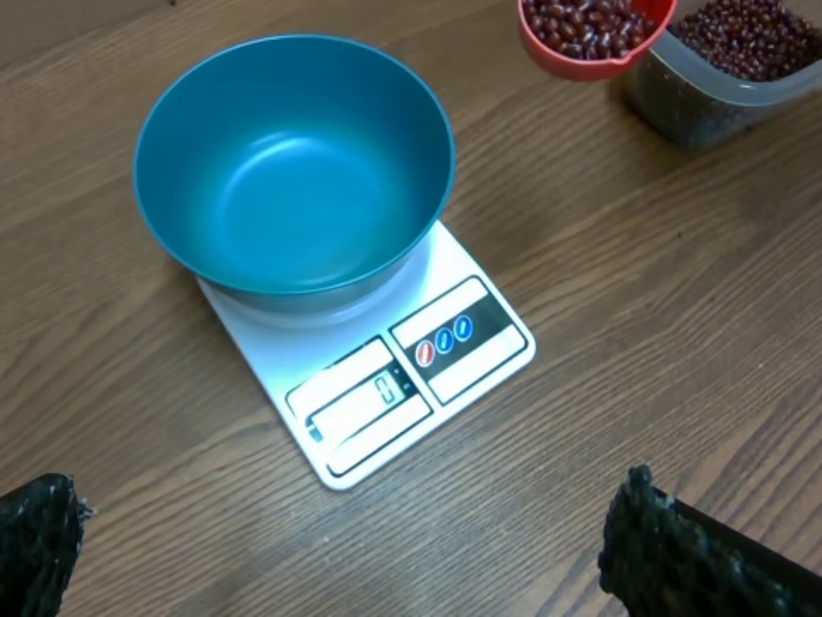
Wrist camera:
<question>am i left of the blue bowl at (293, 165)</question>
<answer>nope</answer>
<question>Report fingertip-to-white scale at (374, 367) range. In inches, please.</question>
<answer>Distance is 9.2 in.</answer>
